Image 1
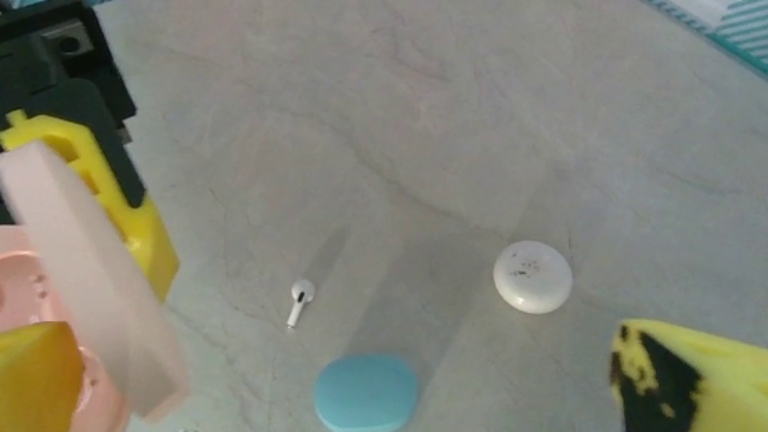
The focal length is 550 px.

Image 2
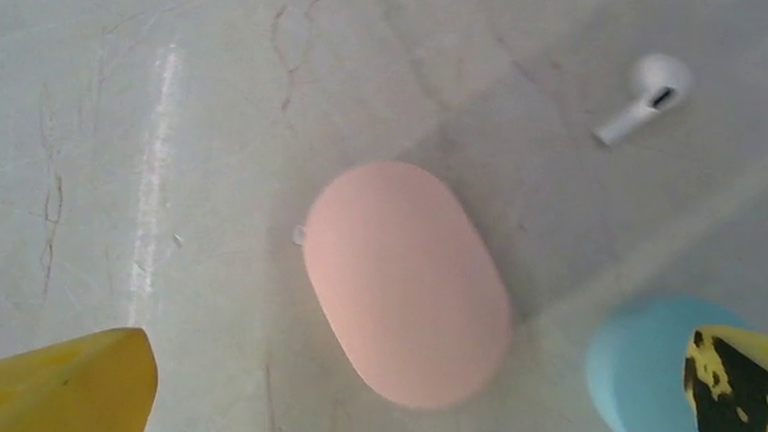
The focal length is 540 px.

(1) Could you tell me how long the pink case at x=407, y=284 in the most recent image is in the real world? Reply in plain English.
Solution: In real life, the pink case at x=407, y=284 in the most recent image is about 7.0 centimeters long.
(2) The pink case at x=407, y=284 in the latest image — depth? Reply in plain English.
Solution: The image puts the pink case at x=407, y=284 in the latest image at a depth of 14.8 centimeters.
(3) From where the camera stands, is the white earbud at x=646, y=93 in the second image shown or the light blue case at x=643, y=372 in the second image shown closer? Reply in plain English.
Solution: Of the light blue case at x=643, y=372 in the second image shown and the white earbud at x=646, y=93 in the second image shown, the one nearer the lens is the light blue case.
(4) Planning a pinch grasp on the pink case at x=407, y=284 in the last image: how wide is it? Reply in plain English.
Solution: Width-wise, the pink case at x=407, y=284 in the last image comes in at 4.8 centimeters.
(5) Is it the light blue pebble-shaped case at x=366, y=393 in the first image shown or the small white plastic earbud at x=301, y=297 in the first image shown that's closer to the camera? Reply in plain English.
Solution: Weighing the light blue pebble-shaped case at x=366, y=393 in the first image shown against the small white plastic earbud at x=301, y=297 in the first image shown for camera distance, the nearer is the light blue pebble-shaped case.
